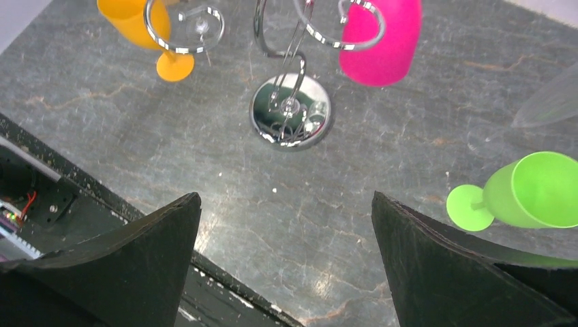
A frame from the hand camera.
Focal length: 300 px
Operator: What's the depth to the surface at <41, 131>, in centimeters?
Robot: Close to 54.7 cm.
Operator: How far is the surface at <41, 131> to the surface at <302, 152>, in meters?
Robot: 0.491 m
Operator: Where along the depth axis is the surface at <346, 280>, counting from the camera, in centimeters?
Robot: Depth: 45.1 cm.
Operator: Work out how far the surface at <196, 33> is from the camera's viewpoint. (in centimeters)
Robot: Around 58.6 cm.
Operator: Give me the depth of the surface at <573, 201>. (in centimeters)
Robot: Looks like 32.7 cm.
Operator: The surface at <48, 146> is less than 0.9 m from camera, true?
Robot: Yep.
